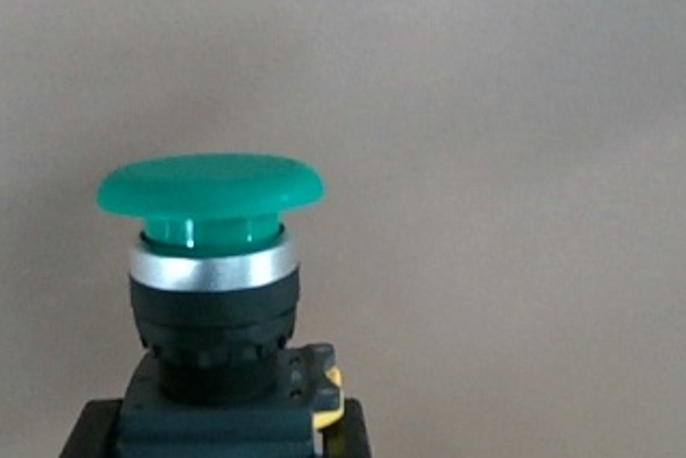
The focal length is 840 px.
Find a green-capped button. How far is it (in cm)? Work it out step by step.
Position in the image: (207, 205)
Edges: (99, 204), (306, 204)
Size in the image = 306 − 99 = 207 px
Physical size ≈ 3.5 cm
Depth = focal length × physical size / size in the image = 840 × 3.5 / 207 = 14.2 cm
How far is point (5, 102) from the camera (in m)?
0.290
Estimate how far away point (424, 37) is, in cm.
28.9
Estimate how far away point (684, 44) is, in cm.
29.1
